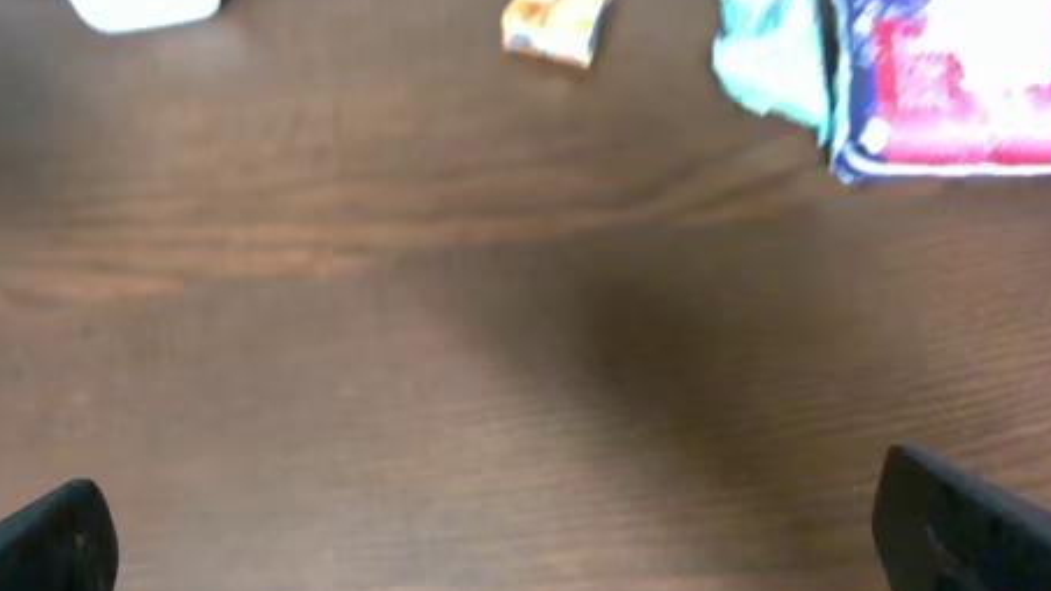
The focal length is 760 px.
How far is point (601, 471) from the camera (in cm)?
33.5
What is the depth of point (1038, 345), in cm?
34.3
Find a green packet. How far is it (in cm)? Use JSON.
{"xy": [768, 47], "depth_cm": 37.9}
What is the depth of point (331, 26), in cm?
46.4
